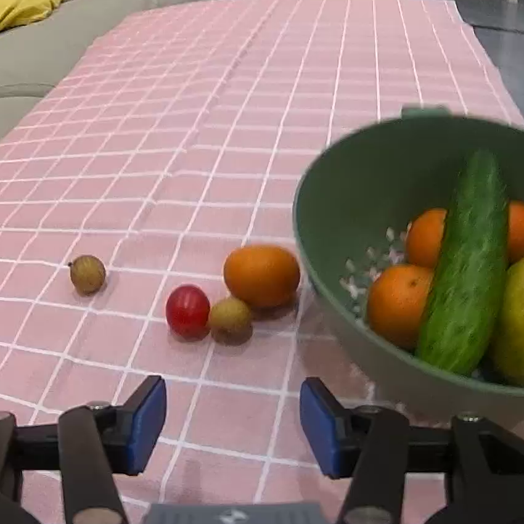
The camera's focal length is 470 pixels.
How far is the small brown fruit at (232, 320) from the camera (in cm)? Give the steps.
Physical size ≈ 2.5 cm
Opposite edges: (208, 320), (253, 320)
Size in the image = 253 - 208 = 45 px
Distance = focal length * physical size / size in the image = 470 * 2.5 / 45 = 26.1 cm
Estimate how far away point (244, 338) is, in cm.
26.7
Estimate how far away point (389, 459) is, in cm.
7.6
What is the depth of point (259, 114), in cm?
44.4
